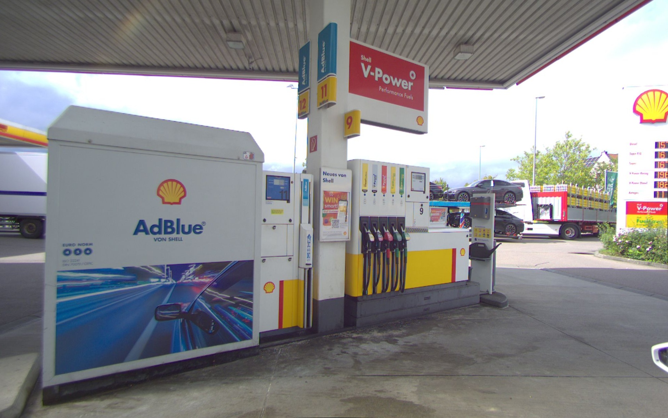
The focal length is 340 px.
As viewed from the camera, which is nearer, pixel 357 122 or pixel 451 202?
pixel 357 122

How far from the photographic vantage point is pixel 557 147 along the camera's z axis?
6061 centimetres

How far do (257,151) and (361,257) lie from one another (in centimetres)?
186

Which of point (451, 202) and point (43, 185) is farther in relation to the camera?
point (451, 202)

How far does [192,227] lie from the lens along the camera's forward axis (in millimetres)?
3256

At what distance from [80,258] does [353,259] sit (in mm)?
2822

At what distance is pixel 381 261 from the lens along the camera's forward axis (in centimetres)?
468

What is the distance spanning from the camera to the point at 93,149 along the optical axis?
2811 mm

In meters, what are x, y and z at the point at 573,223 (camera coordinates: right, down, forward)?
(16.06, 0.75, 23.25)

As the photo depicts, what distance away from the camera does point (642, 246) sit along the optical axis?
40.1ft

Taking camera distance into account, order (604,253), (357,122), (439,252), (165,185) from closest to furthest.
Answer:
1. (165,185)
2. (357,122)
3. (439,252)
4. (604,253)

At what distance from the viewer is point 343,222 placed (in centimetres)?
438

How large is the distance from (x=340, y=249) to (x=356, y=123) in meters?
1.56

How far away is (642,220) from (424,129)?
40.8ft

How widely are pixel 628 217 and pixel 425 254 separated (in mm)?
14962

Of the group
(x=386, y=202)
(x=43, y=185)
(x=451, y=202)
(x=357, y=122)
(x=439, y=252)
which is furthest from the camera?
(x=451, y=202)

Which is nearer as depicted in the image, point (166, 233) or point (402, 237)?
point (166, 233)

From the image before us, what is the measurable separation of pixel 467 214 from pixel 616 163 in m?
13.6

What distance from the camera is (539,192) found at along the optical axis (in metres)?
23.7

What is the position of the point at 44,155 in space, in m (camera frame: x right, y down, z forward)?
(-2.26, -0.42, 2.65)

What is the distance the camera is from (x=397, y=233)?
4786mm

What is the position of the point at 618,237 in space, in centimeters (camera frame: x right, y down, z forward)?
(1109, 98, 1347)

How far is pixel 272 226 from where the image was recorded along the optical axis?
12.6ft
